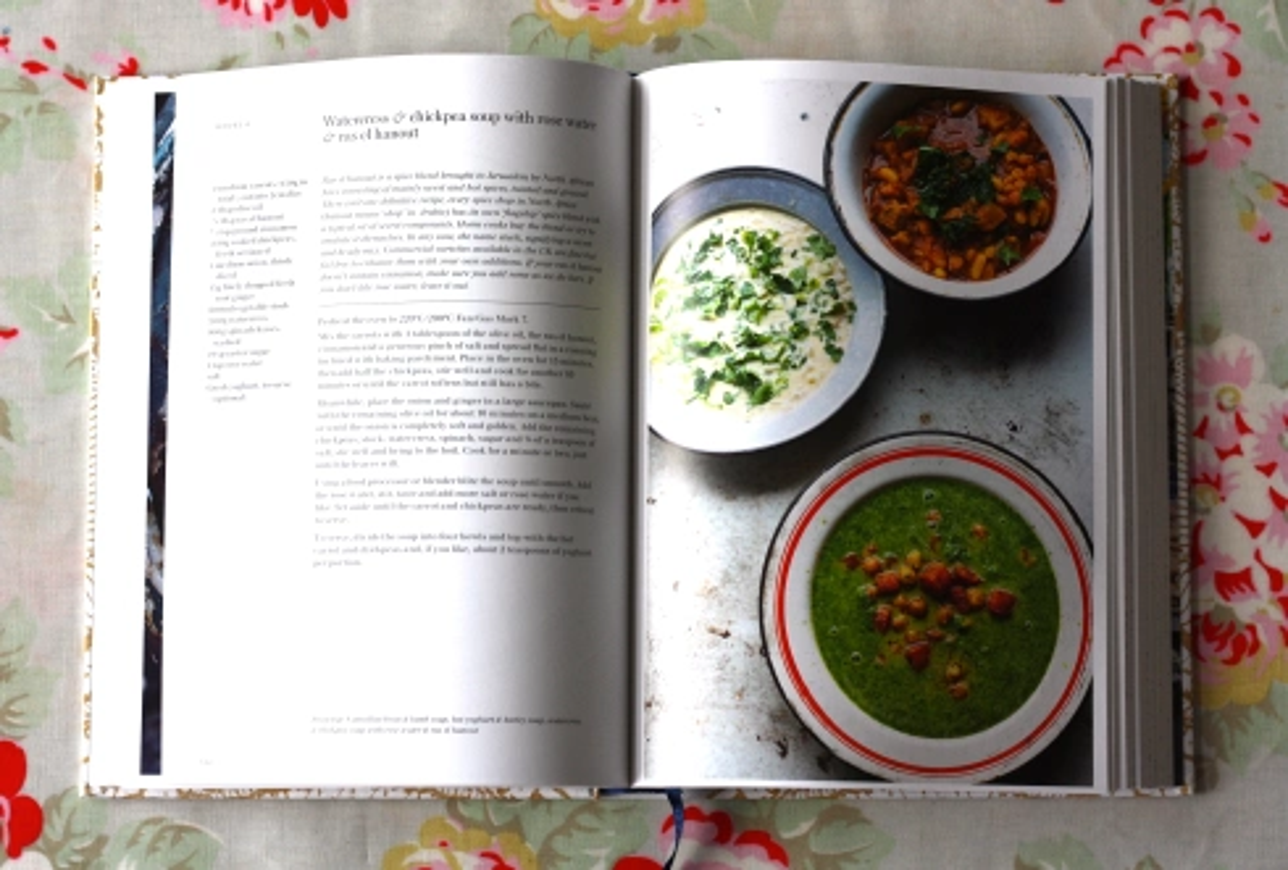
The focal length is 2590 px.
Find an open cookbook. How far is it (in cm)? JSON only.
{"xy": [637, 435], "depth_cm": 95.5}
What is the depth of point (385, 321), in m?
0.946
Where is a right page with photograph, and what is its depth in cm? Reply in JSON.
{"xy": [874, 432], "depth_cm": 95.6}
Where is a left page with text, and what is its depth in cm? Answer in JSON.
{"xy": [361, 427], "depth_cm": 94.5}
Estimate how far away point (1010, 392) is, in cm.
96.1
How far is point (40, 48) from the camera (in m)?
1.000
